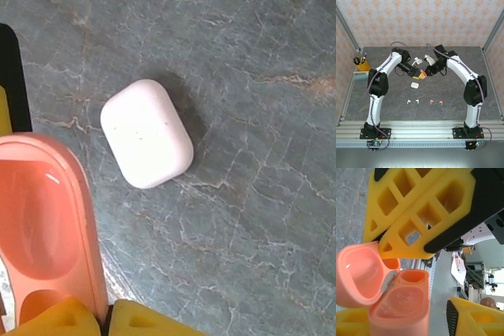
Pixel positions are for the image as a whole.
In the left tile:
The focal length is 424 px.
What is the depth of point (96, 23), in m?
0.277
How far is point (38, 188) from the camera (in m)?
0.077
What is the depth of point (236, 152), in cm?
23.3
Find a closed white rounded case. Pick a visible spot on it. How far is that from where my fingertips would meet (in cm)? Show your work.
Where the fingertips would meet: pixel (110, 321), depth: about 9.3 cm
Closed white rounded case: pixel (147, 133), depth: about 23.7 cm
Forward = object depth - fingertip depth = 23.7 - 9.3 = 14.4 cm
Right of the fingertips: about 2.1 cm
Down from the fingertips: about -5.2 cm
Straight-line distance = sqrt(forward^2 + right^2 + down^2) = sqrt(14.4^2 + 2.1^2 + (-5.2)^2) = 15.5 cm
